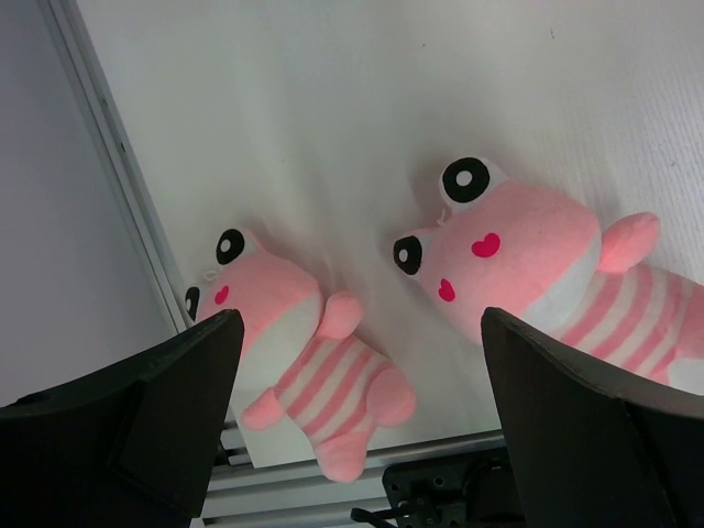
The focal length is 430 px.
Operator: 7 centimeters forward along the gripper axis — would that still leave it short of the pink striped toy near (319, 376)?
1: Yes
2: No
Robot: 2
Operator: gripper has to go right for the pink striped toy near (319, 376)?
1: No
2: Yes
Robot: 1
